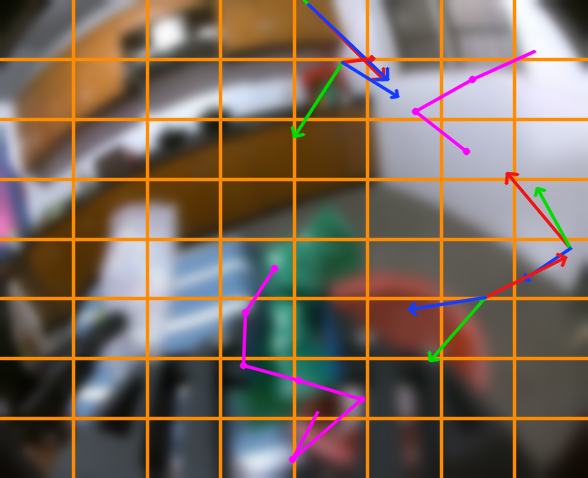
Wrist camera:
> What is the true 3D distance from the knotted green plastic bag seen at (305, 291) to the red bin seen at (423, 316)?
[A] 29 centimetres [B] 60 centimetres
A
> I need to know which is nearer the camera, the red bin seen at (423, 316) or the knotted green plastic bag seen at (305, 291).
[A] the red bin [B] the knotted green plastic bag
B
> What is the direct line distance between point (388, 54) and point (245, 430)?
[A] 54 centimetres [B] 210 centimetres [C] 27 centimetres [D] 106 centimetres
B
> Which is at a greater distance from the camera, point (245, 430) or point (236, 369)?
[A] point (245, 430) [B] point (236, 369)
A
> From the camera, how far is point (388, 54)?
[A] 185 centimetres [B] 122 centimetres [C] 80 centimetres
B
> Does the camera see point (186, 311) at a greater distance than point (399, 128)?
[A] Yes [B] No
B
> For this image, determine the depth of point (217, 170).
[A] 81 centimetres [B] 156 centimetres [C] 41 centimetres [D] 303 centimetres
B
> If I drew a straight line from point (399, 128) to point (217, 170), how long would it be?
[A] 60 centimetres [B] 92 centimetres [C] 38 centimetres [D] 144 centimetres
D
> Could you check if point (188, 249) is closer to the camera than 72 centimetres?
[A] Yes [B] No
B
